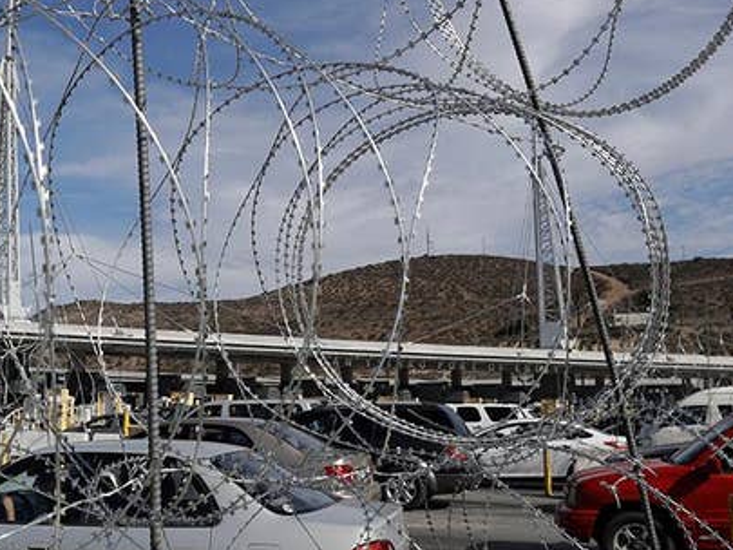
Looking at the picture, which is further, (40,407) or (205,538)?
(205,538)

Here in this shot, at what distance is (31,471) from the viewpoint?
602 cm

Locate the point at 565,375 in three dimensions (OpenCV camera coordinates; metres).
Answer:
(0.73, 0.38, 3.59)

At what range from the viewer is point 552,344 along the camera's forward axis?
399 centimetres

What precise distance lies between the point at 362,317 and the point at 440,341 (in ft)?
181

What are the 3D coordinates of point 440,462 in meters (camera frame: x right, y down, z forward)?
(0.25, 0.64, 3.21)

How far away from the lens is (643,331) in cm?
374

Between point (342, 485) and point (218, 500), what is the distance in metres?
2.26

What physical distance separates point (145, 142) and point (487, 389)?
75.3 metres

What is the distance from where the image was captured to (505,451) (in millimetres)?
3568

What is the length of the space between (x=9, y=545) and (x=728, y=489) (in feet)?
22.7

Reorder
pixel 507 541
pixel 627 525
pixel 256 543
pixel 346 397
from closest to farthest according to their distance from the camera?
pixel 346 397 → pixel 256 543 → pixel 627 525 → pixel 507 541

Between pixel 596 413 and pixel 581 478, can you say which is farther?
pixel 581 478

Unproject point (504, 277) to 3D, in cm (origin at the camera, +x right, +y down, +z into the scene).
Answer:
(680, 19, 4876)

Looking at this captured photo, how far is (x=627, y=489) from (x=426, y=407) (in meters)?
8.03

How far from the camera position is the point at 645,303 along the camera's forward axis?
398 centimetres

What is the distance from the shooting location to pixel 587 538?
10041 mm

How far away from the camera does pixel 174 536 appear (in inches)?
218

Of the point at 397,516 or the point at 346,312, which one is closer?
the point at 397,516

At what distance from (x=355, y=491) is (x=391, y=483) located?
444mm

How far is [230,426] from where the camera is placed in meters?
13.7

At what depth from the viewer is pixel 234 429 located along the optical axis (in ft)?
45.8

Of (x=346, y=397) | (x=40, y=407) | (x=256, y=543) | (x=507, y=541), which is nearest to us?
(x=40, y=407)
